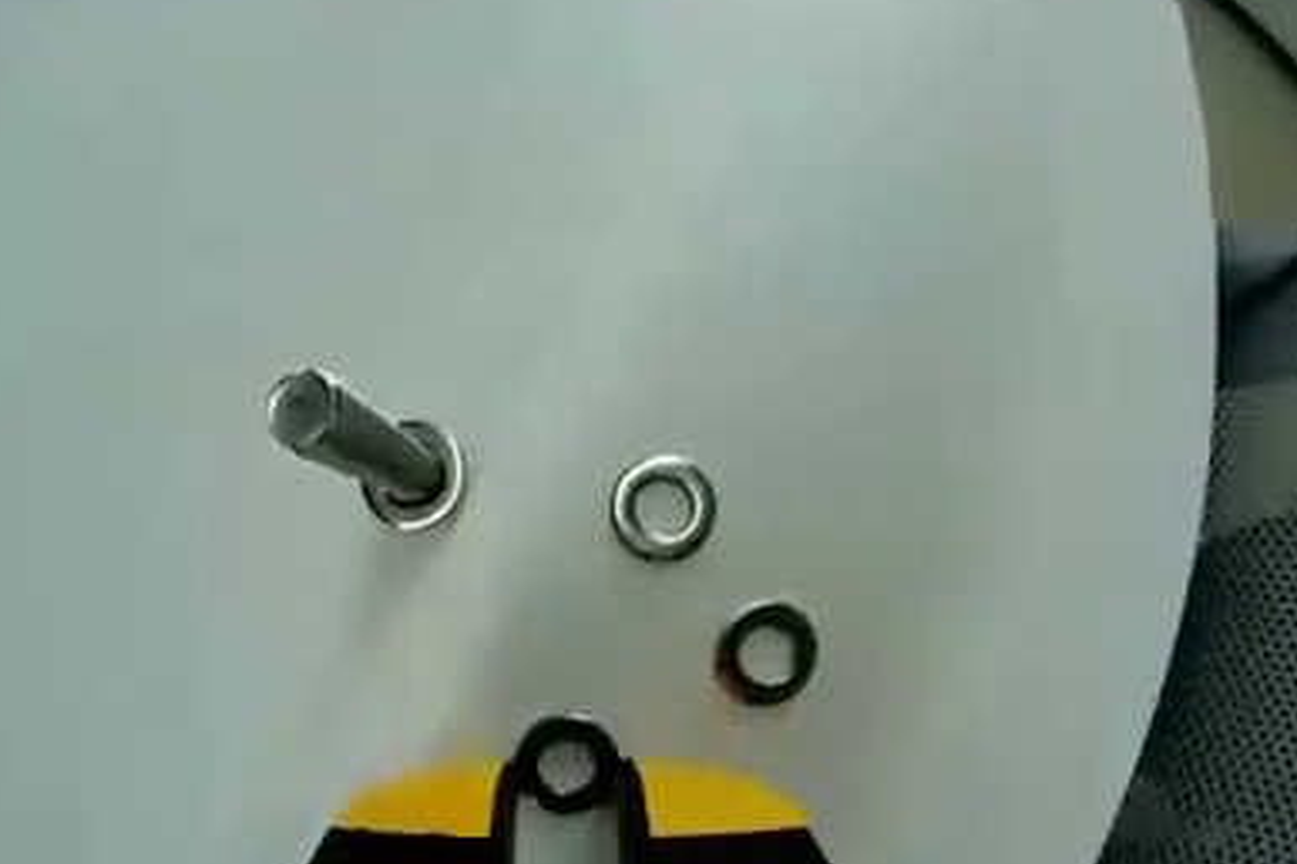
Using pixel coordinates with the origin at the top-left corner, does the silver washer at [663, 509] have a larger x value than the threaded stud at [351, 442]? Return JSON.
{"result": "yes"}
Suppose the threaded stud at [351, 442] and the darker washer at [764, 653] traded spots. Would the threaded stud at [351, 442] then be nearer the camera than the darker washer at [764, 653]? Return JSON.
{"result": "no"}
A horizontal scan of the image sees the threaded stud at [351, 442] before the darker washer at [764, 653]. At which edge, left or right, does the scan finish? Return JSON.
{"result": "right"}
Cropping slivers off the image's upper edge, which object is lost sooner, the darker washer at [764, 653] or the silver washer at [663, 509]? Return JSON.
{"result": "the silver washer"}
